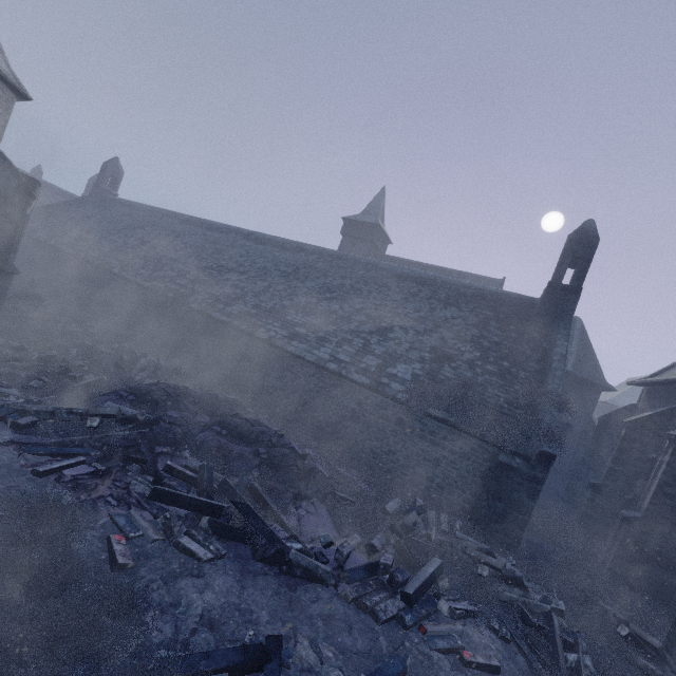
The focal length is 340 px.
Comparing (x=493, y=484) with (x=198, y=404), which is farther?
(x=198, y=404)

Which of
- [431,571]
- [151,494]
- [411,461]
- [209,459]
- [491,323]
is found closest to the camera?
[151,494]

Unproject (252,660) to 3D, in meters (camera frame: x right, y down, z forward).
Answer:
(-1.02, 3.85, 4.04)

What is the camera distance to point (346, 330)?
14.8 meters

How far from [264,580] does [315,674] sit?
5.21ft

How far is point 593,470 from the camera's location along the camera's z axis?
1778 cm

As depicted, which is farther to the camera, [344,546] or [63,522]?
[344,546]

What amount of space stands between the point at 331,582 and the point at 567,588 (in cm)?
670

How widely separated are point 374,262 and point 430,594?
16.5 metres

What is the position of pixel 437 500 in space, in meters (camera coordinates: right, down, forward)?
(3.17, 5.14, 10.72)

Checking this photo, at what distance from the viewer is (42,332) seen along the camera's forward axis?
41.2 feet

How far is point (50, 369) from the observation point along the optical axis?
934 centimetres

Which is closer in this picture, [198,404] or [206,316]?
[198,404]

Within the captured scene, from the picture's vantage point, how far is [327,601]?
5605mm

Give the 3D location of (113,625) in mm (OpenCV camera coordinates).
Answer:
(-2507, 3215, 3775)

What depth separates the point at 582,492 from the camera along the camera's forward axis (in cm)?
1786

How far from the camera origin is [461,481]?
1051 cm

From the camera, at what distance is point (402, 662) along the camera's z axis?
15.8ft

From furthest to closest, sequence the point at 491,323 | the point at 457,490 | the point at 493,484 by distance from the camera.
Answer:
the point at 491,323, the point at 457,490, the point at 493,484

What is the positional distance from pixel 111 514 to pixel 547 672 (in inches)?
293

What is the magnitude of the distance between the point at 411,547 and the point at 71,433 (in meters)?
7.75

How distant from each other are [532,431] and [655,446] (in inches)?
289

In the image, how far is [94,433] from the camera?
749cm
